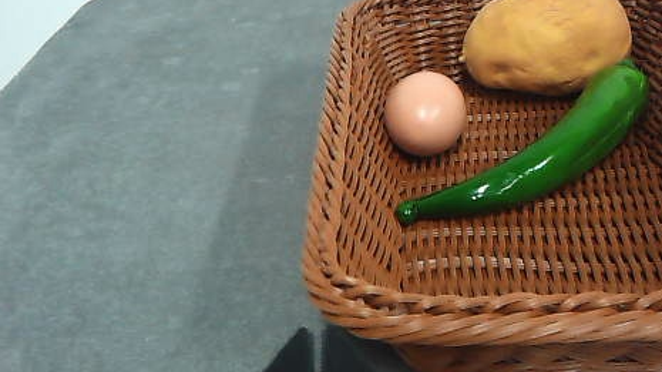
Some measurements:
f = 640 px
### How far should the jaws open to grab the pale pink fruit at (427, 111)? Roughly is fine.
42 millimetres.

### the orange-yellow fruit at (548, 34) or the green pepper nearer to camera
The green pepper.

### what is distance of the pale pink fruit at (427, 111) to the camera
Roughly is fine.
330 millimetres.

